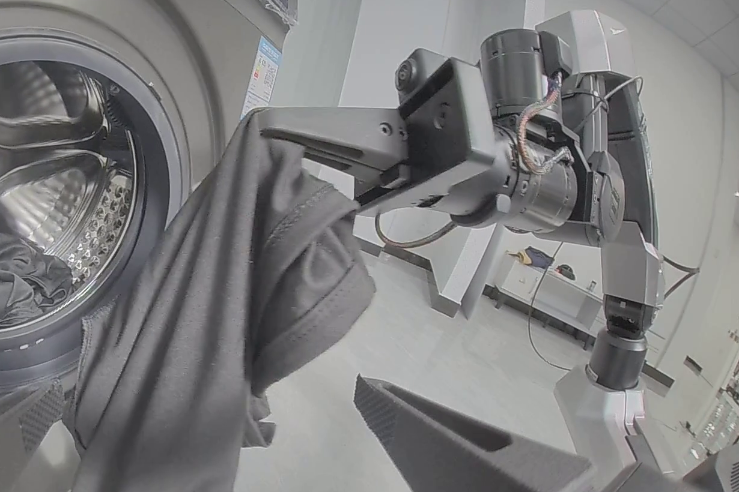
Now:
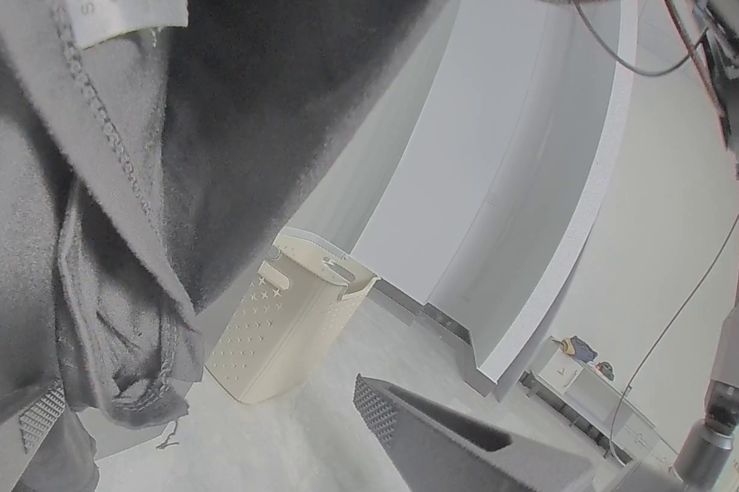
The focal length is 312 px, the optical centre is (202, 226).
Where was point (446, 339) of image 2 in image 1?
[409, 271]
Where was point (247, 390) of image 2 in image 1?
hidden
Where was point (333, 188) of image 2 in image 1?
hidden
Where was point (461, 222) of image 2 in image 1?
hidden
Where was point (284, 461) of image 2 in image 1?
[282, 409]
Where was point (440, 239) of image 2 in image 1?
hidden
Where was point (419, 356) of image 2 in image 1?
[385, 294]
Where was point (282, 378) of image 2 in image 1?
hidden
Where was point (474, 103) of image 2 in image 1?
[396, 52]
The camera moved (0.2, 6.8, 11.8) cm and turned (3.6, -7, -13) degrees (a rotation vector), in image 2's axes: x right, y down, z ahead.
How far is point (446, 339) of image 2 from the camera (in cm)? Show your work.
Same point in image 1: (409, 271)
Lens distortion: too large to triangulate
Estimated depth ≈ 172.2 cm
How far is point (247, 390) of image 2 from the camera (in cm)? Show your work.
Same point in image 1: hidden, so can't triangulate
Estimated depth ≈ 62.6 cm
